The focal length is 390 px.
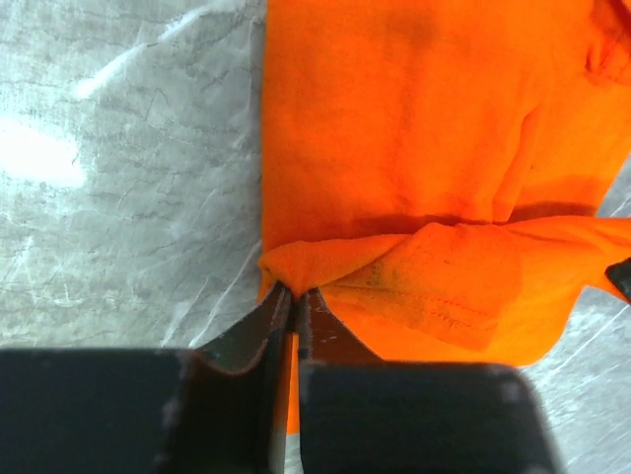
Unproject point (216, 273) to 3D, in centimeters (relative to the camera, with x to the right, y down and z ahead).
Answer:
(-4.0, 1.4, 15.8)

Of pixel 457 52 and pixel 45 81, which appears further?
pixel 457 52

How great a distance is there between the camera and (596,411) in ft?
1.306

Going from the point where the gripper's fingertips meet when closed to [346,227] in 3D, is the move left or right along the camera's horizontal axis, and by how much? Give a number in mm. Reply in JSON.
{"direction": "right", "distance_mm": 19}

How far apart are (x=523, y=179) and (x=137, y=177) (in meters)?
0.166

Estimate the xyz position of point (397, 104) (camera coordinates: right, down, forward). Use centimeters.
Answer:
(3.1, -5.1, 14.4)

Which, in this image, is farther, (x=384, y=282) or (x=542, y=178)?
(x=542, y=178)

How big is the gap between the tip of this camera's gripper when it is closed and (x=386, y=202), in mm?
51

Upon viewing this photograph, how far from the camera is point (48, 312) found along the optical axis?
0.464 feet

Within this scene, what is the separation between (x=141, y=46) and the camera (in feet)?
0.368

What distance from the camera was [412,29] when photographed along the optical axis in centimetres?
13.1

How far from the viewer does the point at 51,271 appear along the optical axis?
0.441ft

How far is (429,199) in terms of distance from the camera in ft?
0.548

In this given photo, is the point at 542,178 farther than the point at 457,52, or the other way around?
the point at 542,178

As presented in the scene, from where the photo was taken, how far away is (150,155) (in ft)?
0.418

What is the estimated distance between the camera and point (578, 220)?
181 mm

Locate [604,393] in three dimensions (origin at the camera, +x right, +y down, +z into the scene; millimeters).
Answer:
(290, 153, 380)

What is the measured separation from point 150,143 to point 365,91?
7.6cm

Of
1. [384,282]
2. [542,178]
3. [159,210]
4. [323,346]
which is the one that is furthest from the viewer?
[542,178]

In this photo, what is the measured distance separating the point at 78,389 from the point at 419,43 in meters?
0.142

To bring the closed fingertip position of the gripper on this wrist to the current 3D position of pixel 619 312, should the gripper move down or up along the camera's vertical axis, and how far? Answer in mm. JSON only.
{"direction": "down", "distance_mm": 41}

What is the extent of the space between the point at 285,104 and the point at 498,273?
11.6cm

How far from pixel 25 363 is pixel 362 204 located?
137mm

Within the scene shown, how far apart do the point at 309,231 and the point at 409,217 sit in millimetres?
46

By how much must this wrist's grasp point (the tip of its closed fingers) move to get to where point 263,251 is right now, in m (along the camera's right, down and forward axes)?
(-0.015, -0.013, 0.009)

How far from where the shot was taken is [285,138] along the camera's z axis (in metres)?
0.137

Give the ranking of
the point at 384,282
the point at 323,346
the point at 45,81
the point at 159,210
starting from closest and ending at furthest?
1. the point at 323,346
2. the point at 45,81
3. the point at 159,210
4. the point at 384,282
